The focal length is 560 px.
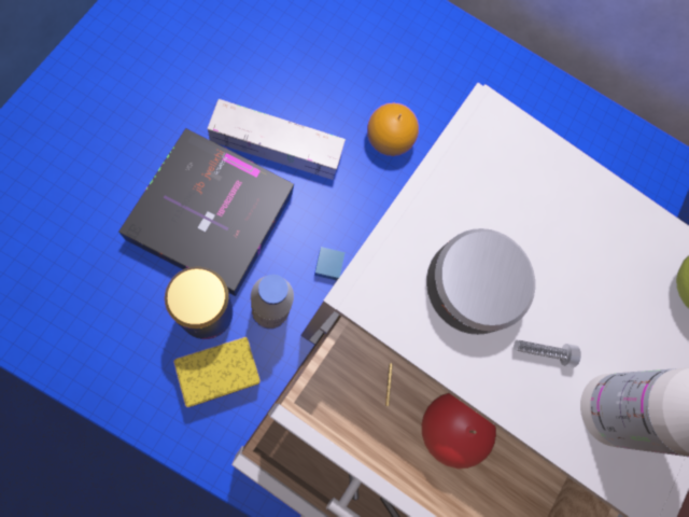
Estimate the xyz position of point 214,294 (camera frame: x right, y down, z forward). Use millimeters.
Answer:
(-137, 38, 586)

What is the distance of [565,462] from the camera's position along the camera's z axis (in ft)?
1.494

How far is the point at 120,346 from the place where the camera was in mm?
675

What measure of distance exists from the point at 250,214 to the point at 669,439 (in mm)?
501

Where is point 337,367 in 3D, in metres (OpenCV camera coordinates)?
(-0.007, 0.112, 0.568)

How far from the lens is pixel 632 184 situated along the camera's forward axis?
84.0 centimetres

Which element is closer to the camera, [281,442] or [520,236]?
[520,236]

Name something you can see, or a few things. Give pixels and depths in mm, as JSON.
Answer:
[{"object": "block", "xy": [329, 264], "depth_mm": 720}, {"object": "bottle", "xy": [271, 301], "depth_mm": 568}, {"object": "can", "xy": [480, 281], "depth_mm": 445}]

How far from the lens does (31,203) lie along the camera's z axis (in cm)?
70.1

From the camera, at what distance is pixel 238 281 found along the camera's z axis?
2.220ft

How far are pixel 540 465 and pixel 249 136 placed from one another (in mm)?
520

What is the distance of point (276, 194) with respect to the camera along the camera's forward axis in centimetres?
71.1

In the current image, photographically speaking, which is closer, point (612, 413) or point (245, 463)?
point (612, 413)

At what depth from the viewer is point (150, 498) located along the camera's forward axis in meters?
1.353

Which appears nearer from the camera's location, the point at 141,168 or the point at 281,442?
the point at 281,442

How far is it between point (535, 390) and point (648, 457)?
0.363ft

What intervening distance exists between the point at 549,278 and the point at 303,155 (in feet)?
1.207

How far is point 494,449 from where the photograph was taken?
572 millimetres
